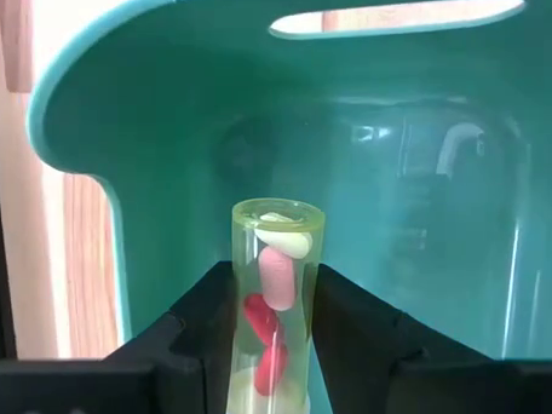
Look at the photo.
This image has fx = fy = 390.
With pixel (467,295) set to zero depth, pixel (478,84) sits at -2.1 cm.
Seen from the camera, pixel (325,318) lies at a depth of 9.0 cm.
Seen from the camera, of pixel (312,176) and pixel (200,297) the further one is pixel (312,176).
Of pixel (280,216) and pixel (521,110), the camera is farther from pixel (521,110).
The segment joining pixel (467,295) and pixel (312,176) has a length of 7.7 cm.
